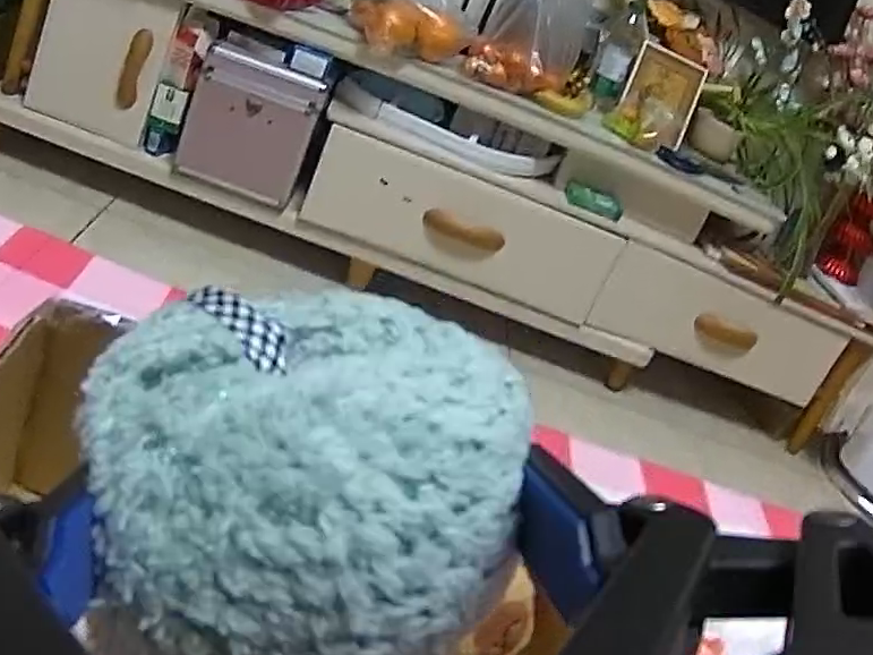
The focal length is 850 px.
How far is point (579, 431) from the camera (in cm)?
126.3
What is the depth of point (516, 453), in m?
0.12
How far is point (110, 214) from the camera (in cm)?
133.9
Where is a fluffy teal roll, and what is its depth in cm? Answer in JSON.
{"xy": [310, 478], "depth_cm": 10.3}
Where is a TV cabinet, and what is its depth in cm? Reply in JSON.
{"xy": [446, 195], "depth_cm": 128.3}
